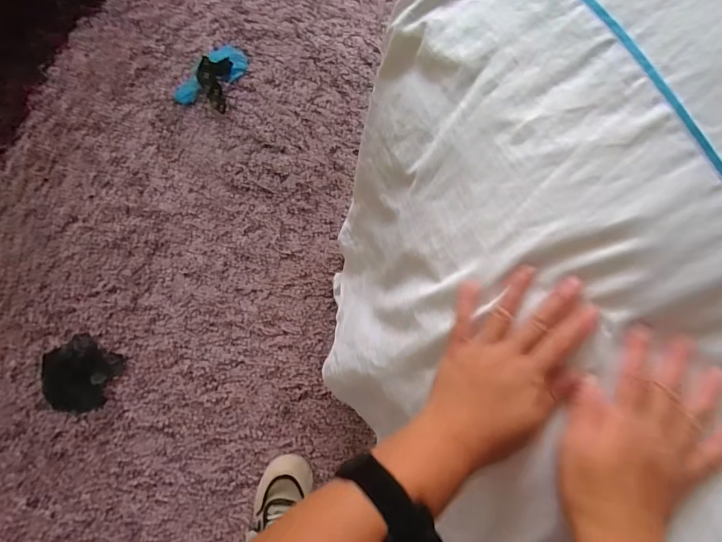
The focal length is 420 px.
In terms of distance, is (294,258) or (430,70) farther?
(294,258)

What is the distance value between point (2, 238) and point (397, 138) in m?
0.832

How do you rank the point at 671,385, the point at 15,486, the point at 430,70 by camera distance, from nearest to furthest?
the point at 671,385 < the point at 430,70 < the point at 15,486

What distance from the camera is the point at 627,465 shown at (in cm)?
26.5

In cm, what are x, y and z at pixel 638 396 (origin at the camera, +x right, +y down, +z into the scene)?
(19.5, 8.8, 29.3)

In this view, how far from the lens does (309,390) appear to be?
80.3 cm

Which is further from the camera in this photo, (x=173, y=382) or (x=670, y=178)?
(x=173, y=382)

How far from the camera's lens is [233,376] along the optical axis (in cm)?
80.0

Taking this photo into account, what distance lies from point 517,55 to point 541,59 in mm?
24

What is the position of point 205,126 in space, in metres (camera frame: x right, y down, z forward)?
(-0.323, -0.301, 0.865)

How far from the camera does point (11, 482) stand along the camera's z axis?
74.8 centimetres

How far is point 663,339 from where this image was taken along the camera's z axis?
303 mm

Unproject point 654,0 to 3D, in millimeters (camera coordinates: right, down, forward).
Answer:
(236, -218, 335)

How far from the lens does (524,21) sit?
0.377 meters

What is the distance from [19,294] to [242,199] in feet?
1.527

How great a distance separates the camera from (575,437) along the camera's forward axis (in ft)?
0.940

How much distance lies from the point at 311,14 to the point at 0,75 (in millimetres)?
687

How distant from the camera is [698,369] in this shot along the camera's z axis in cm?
30.2

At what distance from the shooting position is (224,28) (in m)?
0.896

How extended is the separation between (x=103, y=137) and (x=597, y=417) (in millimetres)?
981

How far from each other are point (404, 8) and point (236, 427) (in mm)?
732

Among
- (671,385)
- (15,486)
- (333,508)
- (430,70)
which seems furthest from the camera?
(15,486)

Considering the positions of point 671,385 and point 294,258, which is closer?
point 671,385
